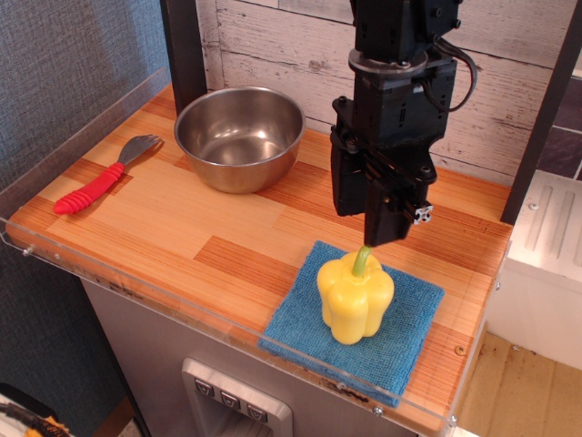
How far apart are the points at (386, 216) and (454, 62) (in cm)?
8.8
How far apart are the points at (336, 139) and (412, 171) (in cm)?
7.3
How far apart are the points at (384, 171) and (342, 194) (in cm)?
4.5
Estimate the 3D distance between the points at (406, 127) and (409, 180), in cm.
2.9
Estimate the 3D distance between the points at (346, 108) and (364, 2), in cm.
7.8
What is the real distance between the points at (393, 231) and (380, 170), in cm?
3.9
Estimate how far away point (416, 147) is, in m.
0.29
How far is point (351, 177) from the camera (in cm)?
34.5
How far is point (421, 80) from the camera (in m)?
0.28
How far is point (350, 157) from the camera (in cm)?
33.5
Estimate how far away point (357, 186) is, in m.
0.35
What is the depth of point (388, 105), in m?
0.28
